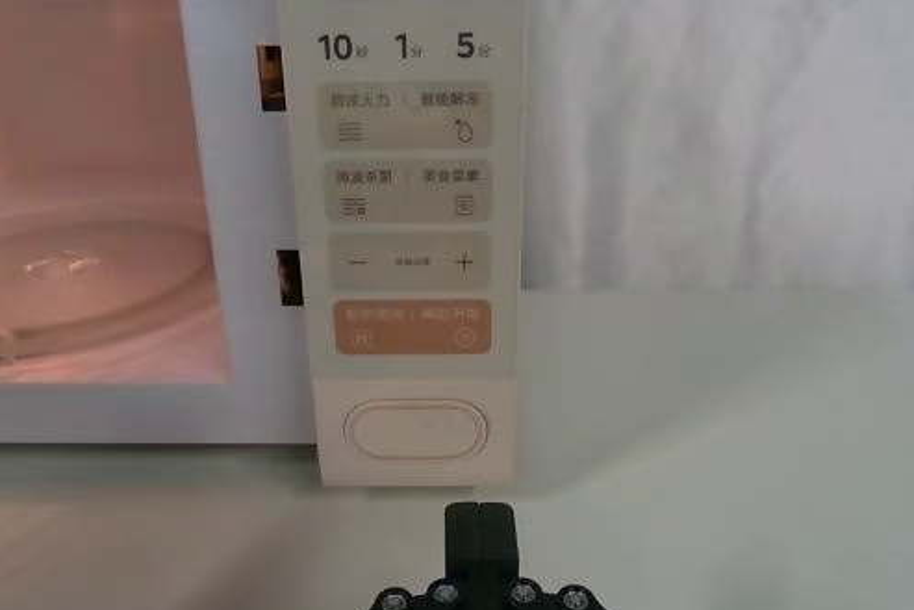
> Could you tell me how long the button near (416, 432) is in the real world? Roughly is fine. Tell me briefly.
Maybe 0.06 m.
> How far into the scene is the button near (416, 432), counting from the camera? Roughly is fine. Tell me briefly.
About 0.29 m from the camera.
